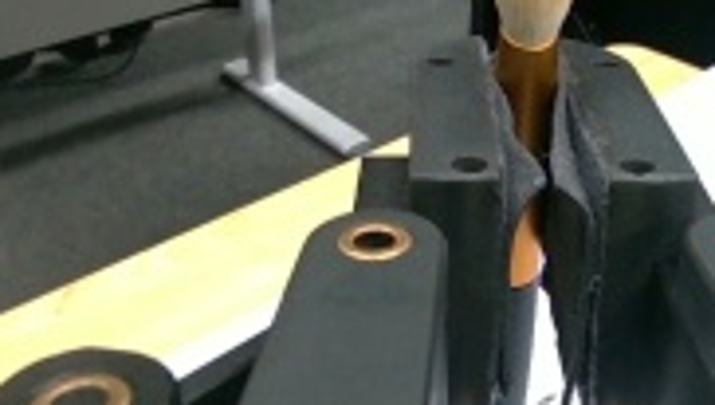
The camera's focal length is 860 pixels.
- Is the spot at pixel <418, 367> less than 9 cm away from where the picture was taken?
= Yes
